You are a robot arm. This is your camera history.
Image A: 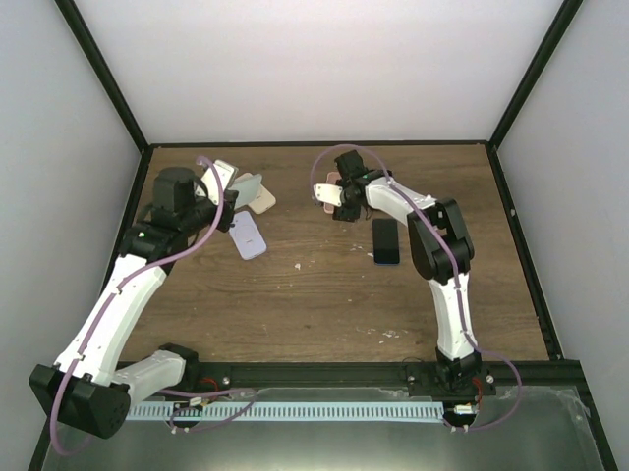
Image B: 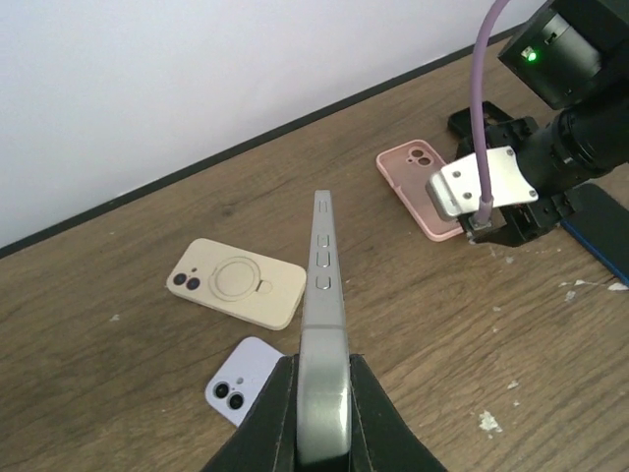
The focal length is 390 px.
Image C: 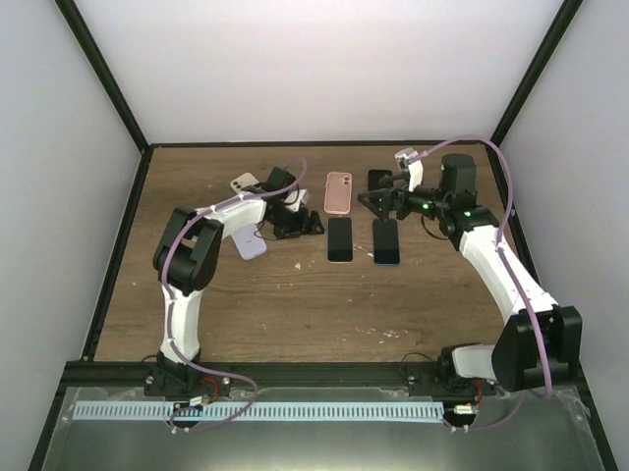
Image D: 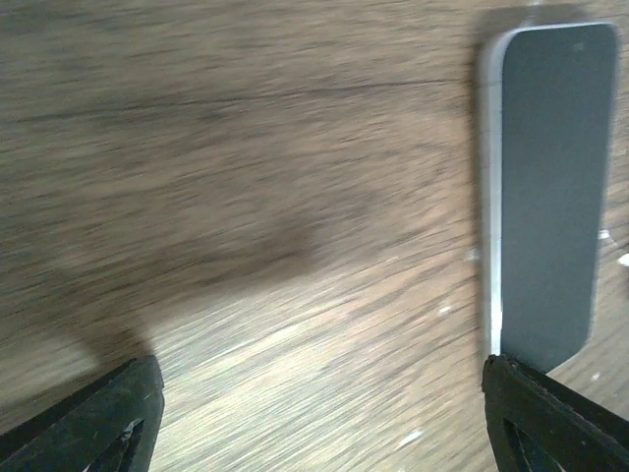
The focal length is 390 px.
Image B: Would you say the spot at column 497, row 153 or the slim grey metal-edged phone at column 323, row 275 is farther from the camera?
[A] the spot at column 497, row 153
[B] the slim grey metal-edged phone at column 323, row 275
[A]

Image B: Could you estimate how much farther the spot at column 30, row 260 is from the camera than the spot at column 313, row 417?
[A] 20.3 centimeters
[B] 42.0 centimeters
[B]

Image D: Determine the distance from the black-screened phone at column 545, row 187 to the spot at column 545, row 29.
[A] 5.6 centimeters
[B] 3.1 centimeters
[A]

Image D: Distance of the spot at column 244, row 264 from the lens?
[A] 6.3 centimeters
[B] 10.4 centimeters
[B]

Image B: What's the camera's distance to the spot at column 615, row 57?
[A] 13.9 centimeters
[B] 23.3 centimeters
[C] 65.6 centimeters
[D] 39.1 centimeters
[B]

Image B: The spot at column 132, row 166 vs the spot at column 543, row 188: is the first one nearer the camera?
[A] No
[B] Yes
[A]

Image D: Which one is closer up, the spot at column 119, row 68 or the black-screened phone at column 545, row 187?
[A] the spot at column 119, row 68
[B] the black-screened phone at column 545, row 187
[A]

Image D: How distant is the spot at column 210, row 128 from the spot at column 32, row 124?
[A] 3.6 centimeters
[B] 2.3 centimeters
[A]

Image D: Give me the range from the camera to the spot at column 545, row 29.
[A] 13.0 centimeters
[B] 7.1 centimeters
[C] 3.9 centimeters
[A]

